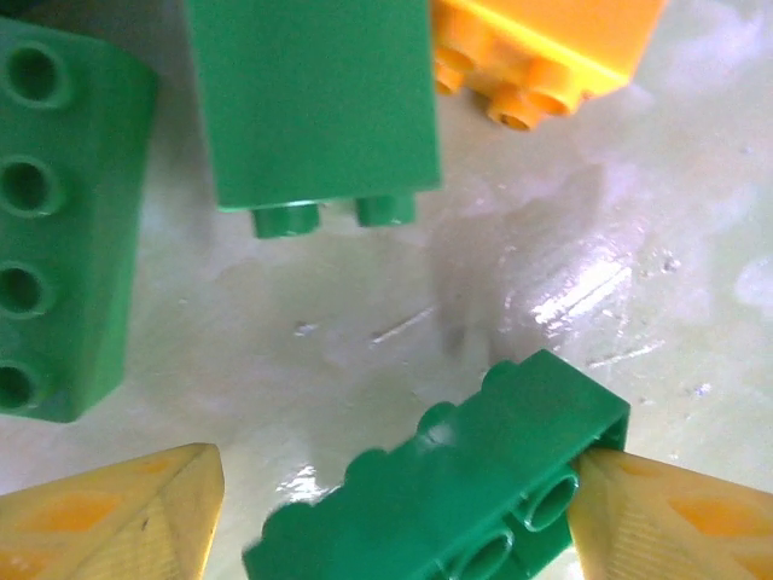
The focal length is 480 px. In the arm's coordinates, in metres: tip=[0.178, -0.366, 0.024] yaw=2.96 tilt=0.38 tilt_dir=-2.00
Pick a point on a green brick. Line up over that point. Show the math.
Green brick: at (459, 496)
Going straight down, the gripper lands at: (391, 438)
Gap right in the picture ≈ 0.009 m
Gap up in the picture ≈ -0.001 m
Picture right, in the arm's axes = (cos(yaw), sin(yaw)) = (cos(2.96), sin(2.96)) = (-0.984, 0.181)
Picture up, in the arm's axes = (-sin(yaw), cos(yaw)) = (-0.181, -0.984)
Move = gap right × picture right + gap up × picture up = 0.009 × (-0.984, 0.181) + (-0.001) × (-0.181, -0.984) = (-0.009, 0.003) m
New position = tip + move = (0.178, -0.366) + (-0.009, 0.003) = (0.169, -0.363) m
Distance to move = √((-0.009)² + 0.003²) = 0.009 m
Lined up before the move (within 0.02 m)? 0.009 < 0.02, so yes
